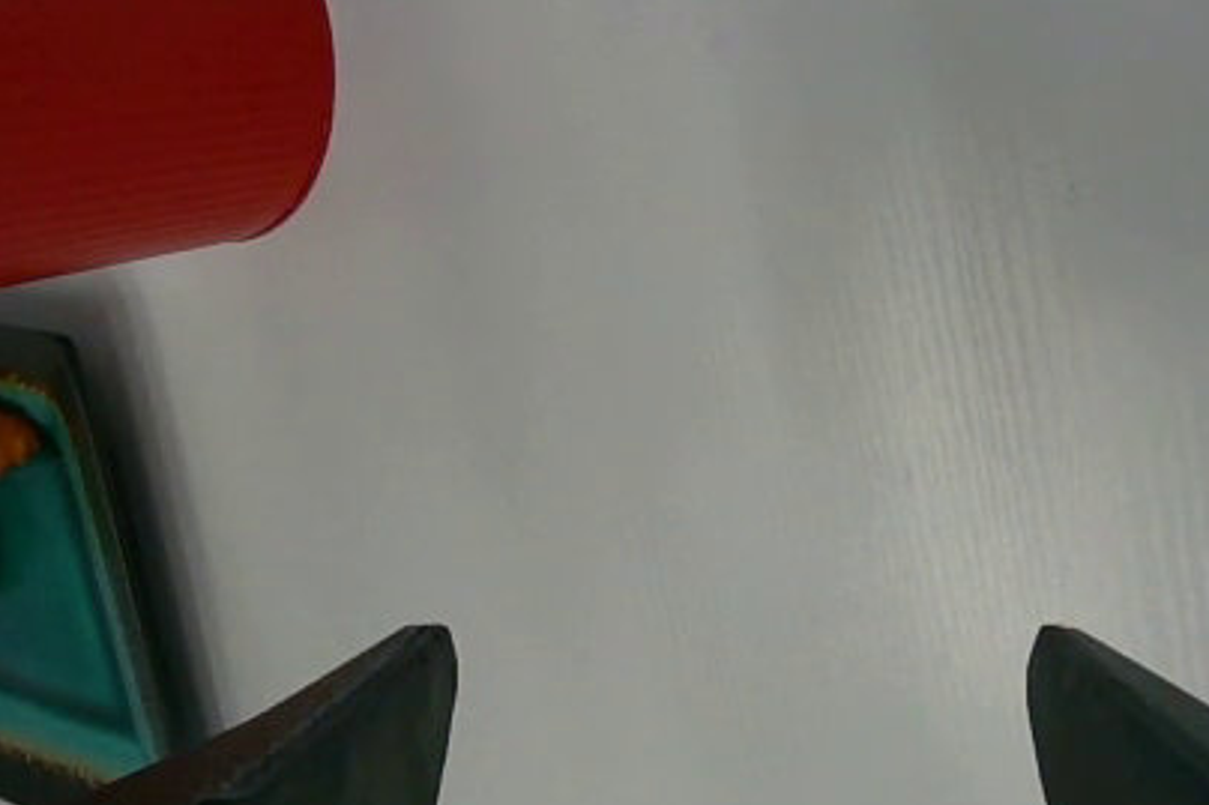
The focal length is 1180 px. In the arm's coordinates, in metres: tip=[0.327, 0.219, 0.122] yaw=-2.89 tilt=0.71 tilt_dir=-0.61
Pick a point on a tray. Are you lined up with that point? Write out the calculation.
Tray: at (31, 698)
Where the gripper would land, going straight down: (1010, 434)
Gap right in the image ≈ -0.380 m
Gap up in the image ≈ -0.156 m
Image right, in the arm's axes = (cos(yaw), sin(yaw)) = (cos(-2.89), sin(-2.89)) = (-0.969, -0.249)
Image up, in the arm's axes = (-sin(yaw), cos(yaw)) = (0.249, -0.969)
Move = gap right * image right + gap up * image up = -0.380 * (-0.969, -0.249) + (-0.156) * (0.249, -0.969) = (0.329, 0.246) m
Goal = tip + move = (0.327, 0.219) + (0.329, 0.246) = (0.656, 0.465) m
Length of the move = sqrt(0.329^2 + 0.246^2) = 0.411 m
Lined up (within 0.02 m)? 0.411 >= 0.02, so no
